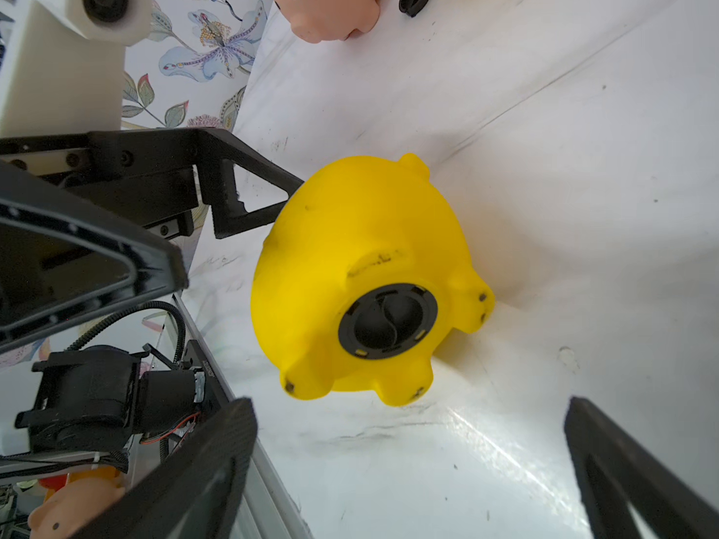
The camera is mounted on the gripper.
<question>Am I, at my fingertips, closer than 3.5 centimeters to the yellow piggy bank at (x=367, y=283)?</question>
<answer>no</answer>
